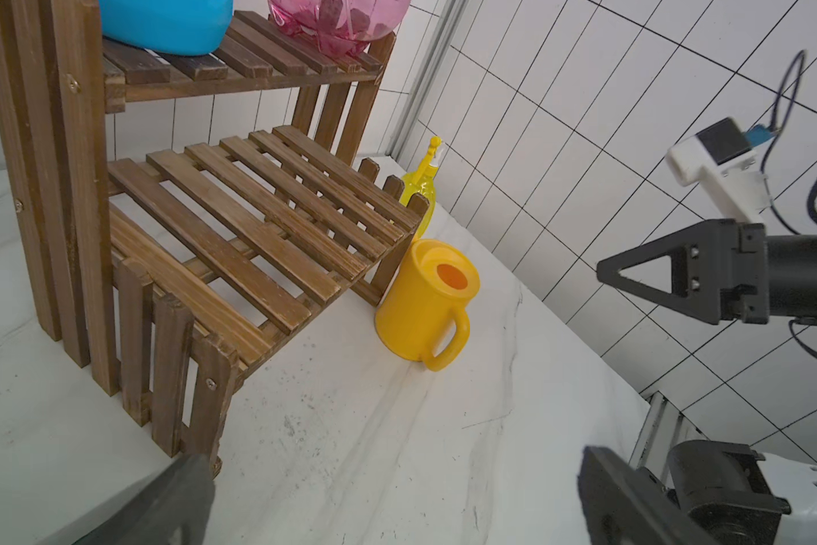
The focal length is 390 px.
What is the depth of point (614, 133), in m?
0.645
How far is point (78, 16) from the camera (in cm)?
16.2
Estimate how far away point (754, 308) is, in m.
0.252
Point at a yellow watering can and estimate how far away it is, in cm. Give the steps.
Position in the image: (434, 286)
Edges: (405, 358), (459, 252)
Apparent size = √((459 - 405)² + (358 - 252)²) = 119 px
True size ≈ 14.0 cm
Depth = focal length × true size / apparent size = 390 × 14.0 / 119 = 45.9 cm
